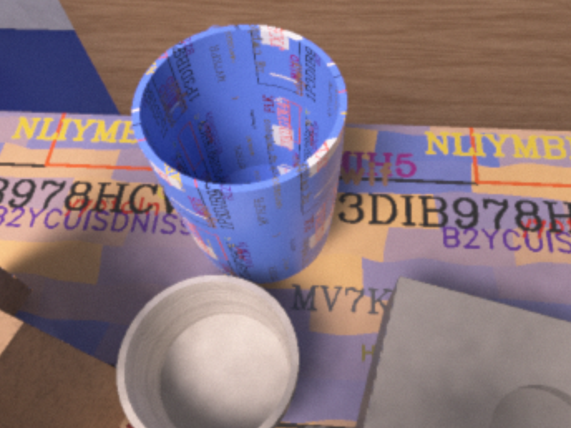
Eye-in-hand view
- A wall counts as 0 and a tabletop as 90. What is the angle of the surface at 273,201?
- 0 degrees.
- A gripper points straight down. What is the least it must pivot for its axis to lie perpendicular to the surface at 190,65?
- 90 degrees.
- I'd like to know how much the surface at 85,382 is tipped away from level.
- 90 degrees.
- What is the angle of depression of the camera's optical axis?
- 61 degrees.
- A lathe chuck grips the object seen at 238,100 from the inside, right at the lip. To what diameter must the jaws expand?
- 8.4 cm.
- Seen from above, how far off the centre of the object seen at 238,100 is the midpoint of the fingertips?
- 14.3 cm.
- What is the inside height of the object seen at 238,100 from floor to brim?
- 10.3 cm.
